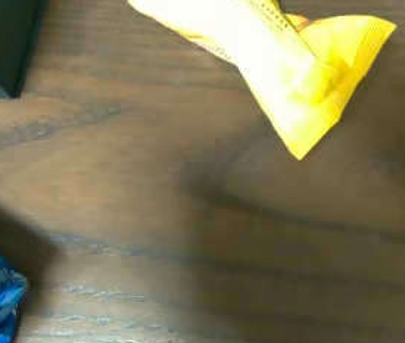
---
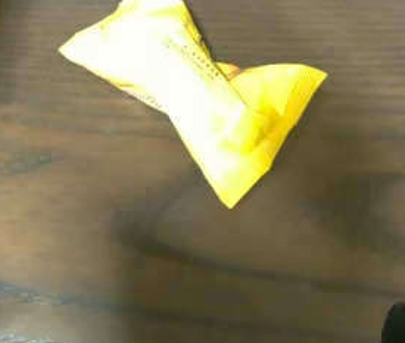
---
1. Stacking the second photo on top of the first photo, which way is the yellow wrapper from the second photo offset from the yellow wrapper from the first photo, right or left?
Left
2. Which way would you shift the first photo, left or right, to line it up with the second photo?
Left
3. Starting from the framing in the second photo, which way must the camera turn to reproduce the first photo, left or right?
Left
